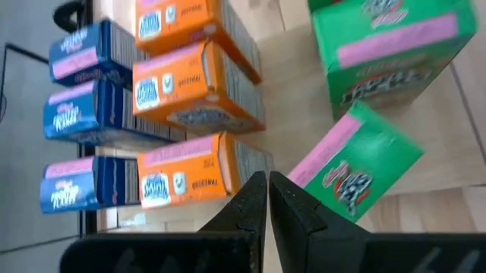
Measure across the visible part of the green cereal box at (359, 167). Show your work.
Real span ≈ 3.9 cm
Opposite edges: (325, 136), (385, 191)
Apparent span = √((385 − 325)² + (191 − 136)²) = 81 px
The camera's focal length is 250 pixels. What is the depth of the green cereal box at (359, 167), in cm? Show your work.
Distance from the camera = focal length × real span / apparent span = 250 × 3.9 / 81 = 12.0 cm
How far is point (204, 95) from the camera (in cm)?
16.9
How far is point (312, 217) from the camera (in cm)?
6.5
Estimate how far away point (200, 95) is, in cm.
16.8
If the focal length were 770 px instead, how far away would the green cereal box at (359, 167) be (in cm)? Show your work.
Distance from the camera = focal length × real span / apparent span = 770 × 3.9 / 81 = 37.1 cm
